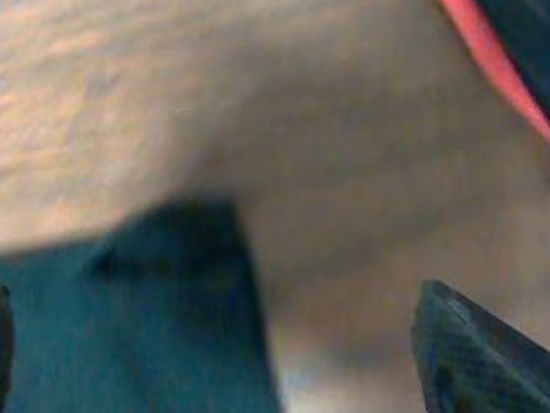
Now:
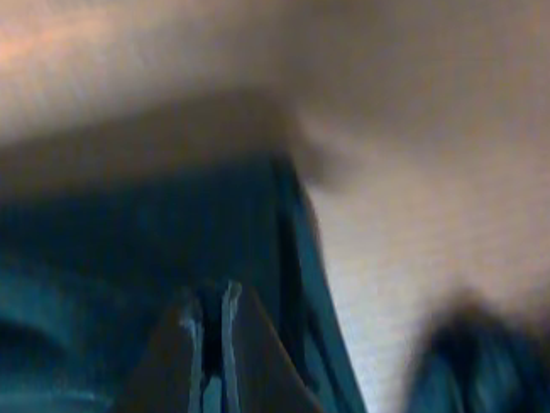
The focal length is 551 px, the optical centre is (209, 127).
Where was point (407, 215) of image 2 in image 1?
out of view
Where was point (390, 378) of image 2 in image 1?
out of view
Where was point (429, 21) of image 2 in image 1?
out of view
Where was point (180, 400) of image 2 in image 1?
on the gripper
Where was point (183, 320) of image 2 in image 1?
on the gripper
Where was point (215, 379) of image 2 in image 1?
on the gripper
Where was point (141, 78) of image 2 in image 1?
out of view
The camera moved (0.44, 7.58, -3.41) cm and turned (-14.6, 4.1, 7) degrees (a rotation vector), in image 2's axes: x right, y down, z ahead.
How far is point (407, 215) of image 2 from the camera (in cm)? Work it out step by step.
Match in image 1: out of view, so can't triangulate
Depth ≈ 18.1 cm
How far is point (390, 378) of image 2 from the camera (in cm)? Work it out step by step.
Match in image 1: out of view, so can't triangulate
Depth ≈ 18.2 cm
